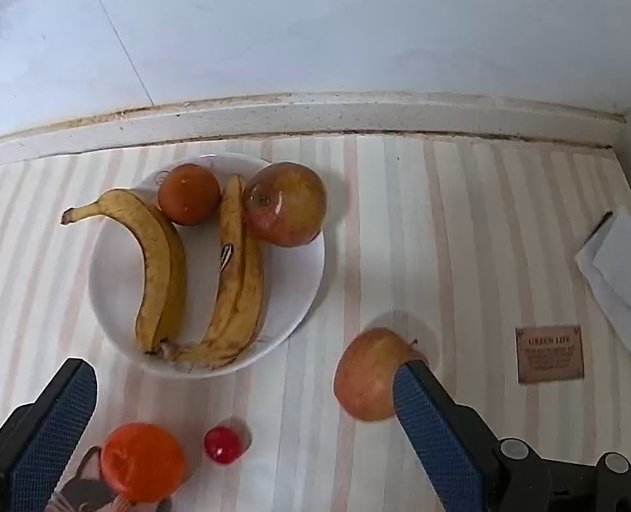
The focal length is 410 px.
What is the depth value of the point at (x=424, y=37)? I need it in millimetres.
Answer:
About 312 mm from the camera.
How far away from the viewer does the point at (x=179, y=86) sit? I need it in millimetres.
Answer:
363 mm.
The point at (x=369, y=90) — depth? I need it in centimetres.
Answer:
About 37.3 cm.
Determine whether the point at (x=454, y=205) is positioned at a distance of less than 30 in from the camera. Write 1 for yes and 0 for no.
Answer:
1
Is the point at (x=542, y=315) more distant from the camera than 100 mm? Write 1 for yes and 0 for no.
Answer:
1
